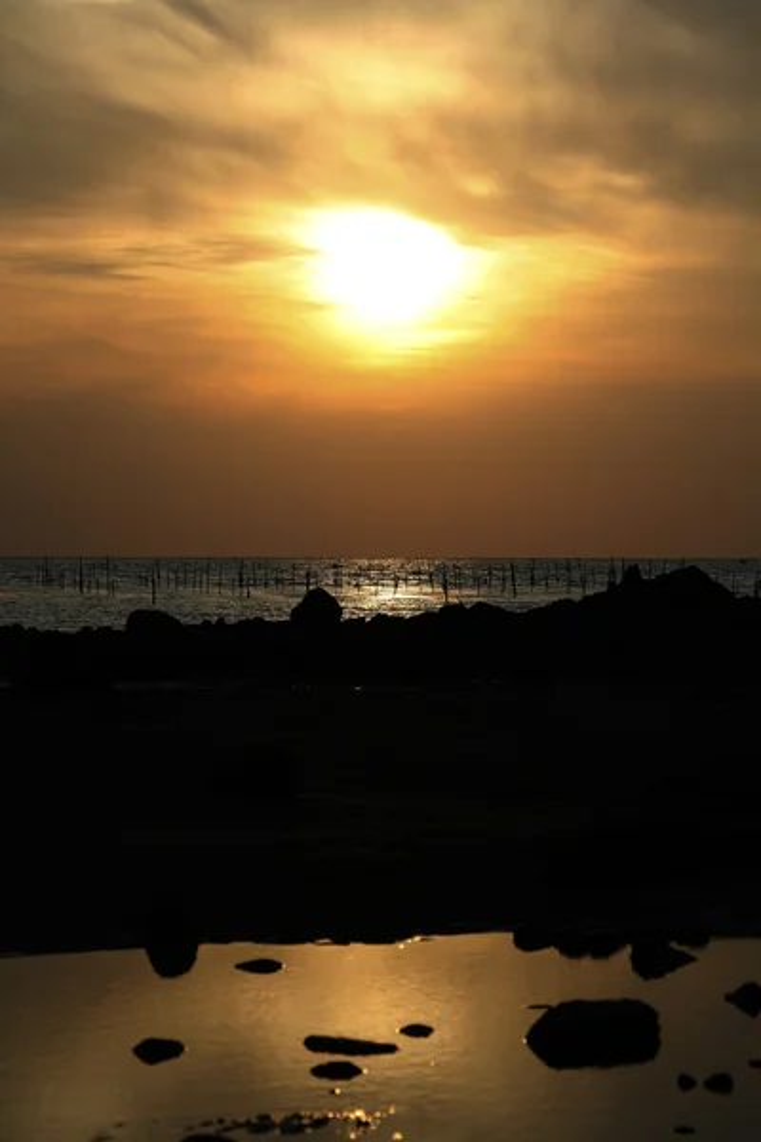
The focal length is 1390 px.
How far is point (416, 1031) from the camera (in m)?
11.24
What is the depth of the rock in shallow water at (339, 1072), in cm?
1021.9
